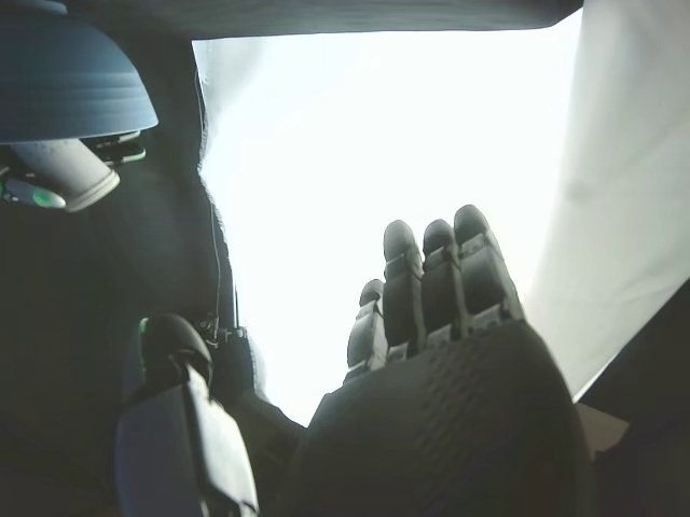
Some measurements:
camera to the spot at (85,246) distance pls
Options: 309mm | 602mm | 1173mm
602mm

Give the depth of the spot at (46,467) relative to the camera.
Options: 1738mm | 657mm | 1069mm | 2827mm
657mm

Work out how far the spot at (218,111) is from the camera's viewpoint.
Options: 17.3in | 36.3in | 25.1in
17.3in

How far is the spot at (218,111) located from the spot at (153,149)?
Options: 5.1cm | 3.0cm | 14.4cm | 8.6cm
14.4cm

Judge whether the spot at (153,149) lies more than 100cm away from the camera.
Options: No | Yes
No

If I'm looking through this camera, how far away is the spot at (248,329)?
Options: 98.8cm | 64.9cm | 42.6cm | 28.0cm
64.9cm

